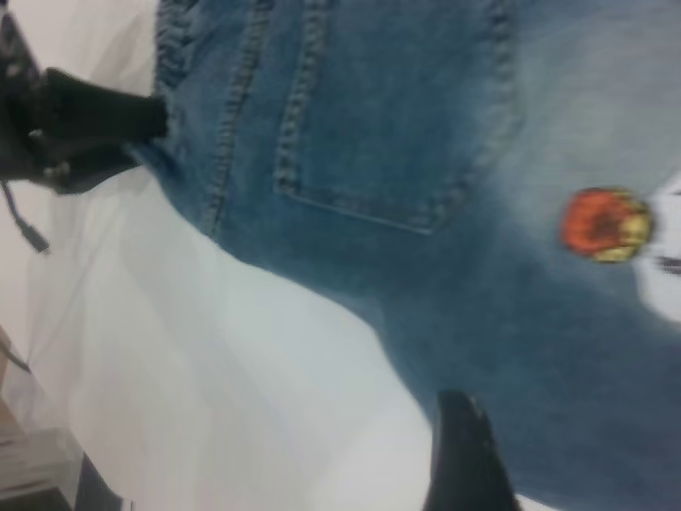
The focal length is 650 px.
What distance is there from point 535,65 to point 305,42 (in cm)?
11.7

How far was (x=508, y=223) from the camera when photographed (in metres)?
0.235

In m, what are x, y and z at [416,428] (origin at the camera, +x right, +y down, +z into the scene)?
(0.039, 0.079, 0.307)

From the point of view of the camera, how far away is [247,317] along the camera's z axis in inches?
15.41

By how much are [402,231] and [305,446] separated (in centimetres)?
15.2

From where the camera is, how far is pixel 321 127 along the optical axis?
0.296 metres

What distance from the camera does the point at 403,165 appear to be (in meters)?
0.267

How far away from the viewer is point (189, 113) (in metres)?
0.356

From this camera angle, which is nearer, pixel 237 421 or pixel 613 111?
pixel 613 111

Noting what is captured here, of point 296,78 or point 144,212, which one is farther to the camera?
point 144,212

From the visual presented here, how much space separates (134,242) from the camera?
1.564 feet

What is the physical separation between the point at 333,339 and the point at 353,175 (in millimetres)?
100

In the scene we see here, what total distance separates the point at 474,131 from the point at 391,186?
43 mm

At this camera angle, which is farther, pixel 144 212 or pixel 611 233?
pixel 144 212

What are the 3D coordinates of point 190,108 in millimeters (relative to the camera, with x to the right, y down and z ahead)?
(-79, -84, 357)

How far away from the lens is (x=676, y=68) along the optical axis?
196mm

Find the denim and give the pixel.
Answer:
[447, 150]

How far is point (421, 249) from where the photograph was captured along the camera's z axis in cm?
26.0
